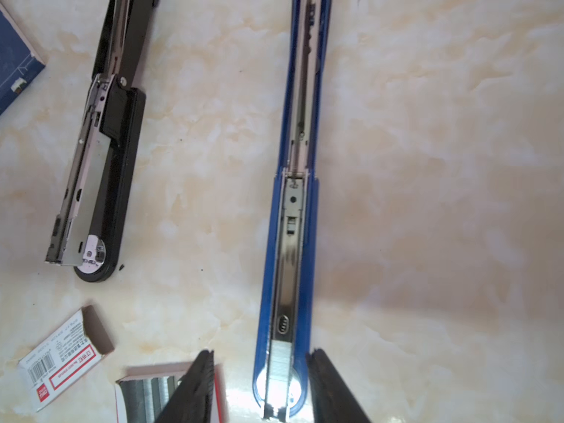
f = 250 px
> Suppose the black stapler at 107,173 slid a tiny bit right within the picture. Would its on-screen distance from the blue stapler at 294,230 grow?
no
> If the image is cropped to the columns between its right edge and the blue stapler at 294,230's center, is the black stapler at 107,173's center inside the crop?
no
